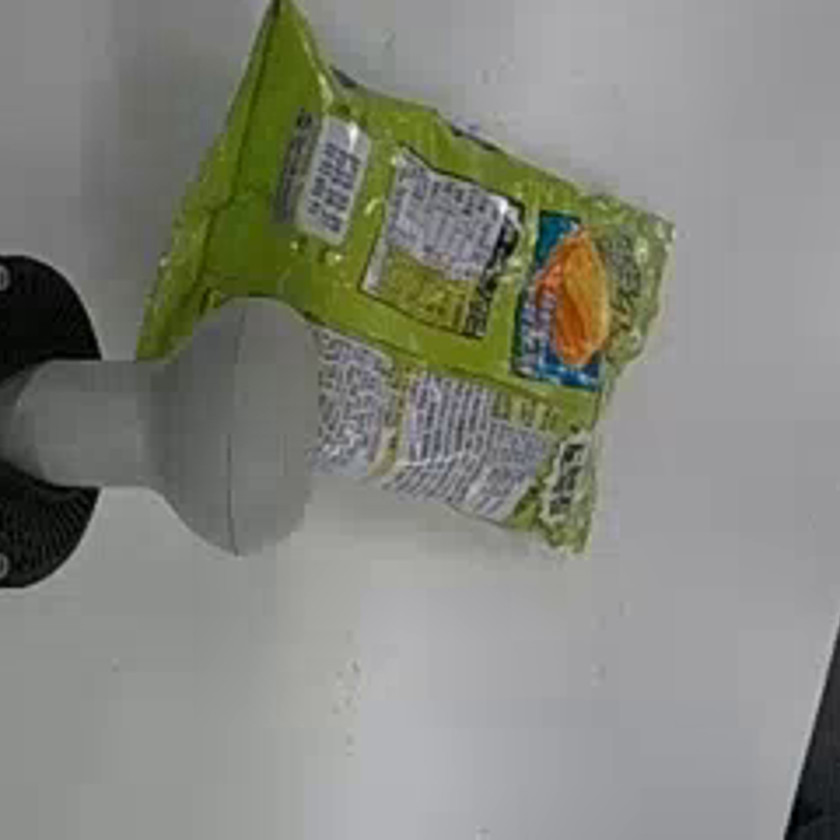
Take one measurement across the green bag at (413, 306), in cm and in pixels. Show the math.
True size: about 14.4 cm
Endpoints: (340, 472), (486, 142)
Size in pixels = sqrt((486 - 340)^2 + (472 - 142)^2) = 361 px
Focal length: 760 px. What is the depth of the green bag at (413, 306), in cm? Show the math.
Depth = focal length * true size / size in pixels = 760 * 14.4 / 361 = 30.3 cm
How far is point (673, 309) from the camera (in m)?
0.416
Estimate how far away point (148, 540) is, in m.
0.308
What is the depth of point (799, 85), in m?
0.436
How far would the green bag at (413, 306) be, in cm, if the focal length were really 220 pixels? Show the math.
Depth = focal length * true size / size in pixels = 220 * 14.4 / 361 = 8.8 cm
